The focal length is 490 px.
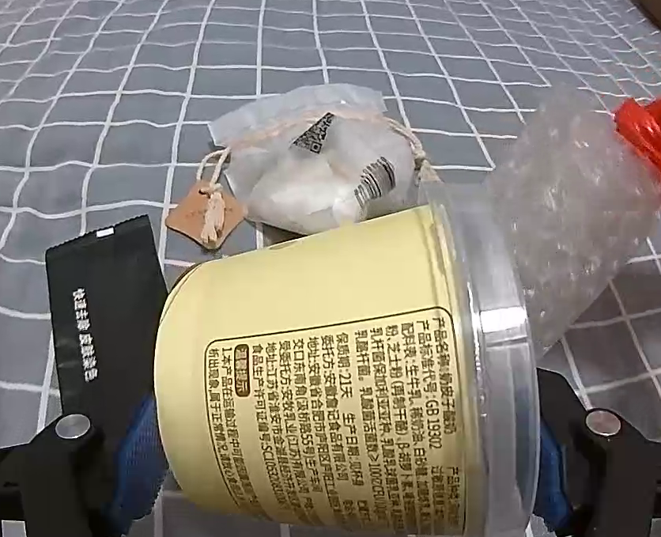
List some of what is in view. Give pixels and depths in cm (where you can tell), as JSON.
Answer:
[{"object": "white drawstring pouch", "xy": [326, 168], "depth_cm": 22.9}, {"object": "black sachet", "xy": [104, 318], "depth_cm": 20.0}, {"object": "yellow tub", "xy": [326, 373], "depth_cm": 8.1}, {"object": "bubble wrap", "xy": [571, 215]}]

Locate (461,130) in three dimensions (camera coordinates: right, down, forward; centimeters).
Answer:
(9.1, -9.4, 32.0)

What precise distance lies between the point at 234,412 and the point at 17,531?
0.473ft

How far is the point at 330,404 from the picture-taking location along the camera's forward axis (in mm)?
80

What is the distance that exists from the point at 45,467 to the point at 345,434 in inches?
2.01

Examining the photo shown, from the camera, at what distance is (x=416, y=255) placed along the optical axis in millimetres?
86

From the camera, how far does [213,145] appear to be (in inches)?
11.08

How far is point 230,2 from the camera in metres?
0.41

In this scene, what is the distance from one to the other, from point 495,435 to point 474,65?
1.262ft

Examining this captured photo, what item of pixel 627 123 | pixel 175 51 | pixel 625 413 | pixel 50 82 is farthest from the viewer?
pixel 175 51

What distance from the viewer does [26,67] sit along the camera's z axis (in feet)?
1.05

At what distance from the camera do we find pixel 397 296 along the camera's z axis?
0.08 meters

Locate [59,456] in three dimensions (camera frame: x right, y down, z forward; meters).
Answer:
(-0.045, 0.033, 0.069)

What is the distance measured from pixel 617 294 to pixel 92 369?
0.28m

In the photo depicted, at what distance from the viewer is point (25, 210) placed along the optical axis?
0.24m

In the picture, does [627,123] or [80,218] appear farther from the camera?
[80,218]

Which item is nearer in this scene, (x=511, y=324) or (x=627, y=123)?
(x=511, y=324)

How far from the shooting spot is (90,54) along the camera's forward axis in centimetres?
33.7
